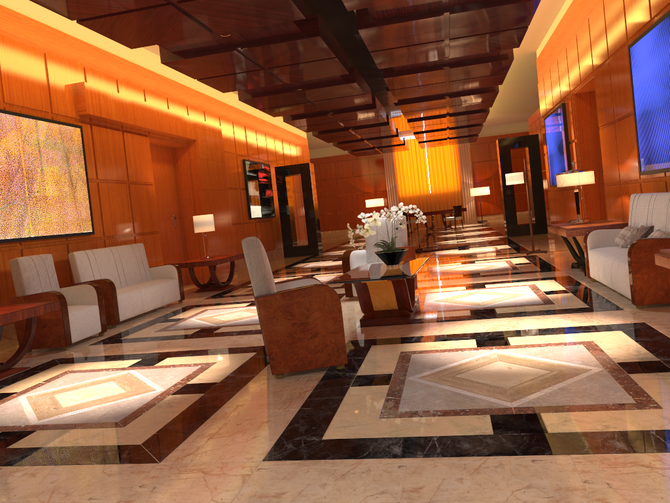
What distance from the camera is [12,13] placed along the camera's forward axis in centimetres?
675

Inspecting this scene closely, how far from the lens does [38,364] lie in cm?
522

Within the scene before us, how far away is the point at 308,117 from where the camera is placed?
1320 centimetres

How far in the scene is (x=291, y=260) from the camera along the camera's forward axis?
14467 mm

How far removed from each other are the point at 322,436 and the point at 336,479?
47 cm

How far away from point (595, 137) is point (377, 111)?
16.4 feet

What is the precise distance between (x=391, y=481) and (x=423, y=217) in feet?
12.1

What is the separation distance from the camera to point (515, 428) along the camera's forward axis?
105 inches

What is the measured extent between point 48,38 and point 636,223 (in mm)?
7279

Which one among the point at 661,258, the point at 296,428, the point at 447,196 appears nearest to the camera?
the point at 296,428

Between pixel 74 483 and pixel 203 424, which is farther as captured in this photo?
pixel 203 424

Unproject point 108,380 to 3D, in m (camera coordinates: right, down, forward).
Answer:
(-1.71, 1.15, 4.38)

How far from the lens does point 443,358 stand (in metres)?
3.99

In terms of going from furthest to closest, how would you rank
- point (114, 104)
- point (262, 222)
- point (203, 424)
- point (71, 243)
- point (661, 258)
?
point (262, 222), point (114, 104), point (71, 243), point (661, 258), point (203, 424)

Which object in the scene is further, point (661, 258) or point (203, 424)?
point (661, 258)

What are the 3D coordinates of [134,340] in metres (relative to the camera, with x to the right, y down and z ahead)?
(-2.05, 1.14, 5.92)

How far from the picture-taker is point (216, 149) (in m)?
12.0

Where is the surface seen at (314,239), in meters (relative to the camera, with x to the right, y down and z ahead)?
(-0.56, 0.30, 15.70)

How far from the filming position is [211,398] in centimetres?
364

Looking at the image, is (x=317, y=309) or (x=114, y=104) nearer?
(x=317, y=309)

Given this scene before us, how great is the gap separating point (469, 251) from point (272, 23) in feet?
22.9

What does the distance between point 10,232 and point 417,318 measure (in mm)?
4444

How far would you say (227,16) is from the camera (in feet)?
20.3
